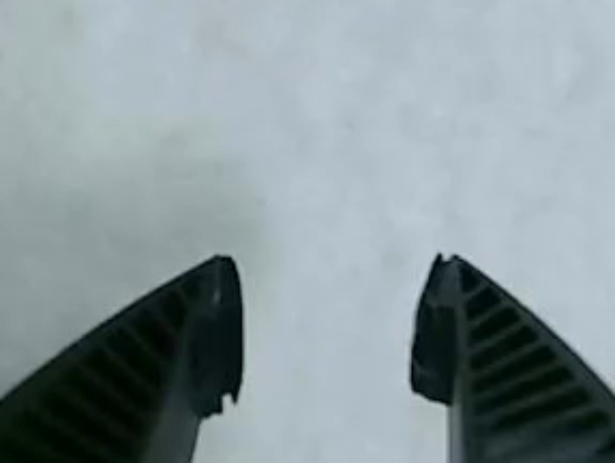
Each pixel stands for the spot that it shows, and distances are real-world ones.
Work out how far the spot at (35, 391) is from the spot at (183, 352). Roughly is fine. About 2 cm
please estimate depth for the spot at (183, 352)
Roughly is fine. About 12 cm
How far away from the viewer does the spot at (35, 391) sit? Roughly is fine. About 11 cm
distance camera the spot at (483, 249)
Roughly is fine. About 20 cm
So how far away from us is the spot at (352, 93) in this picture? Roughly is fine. About 20 cm
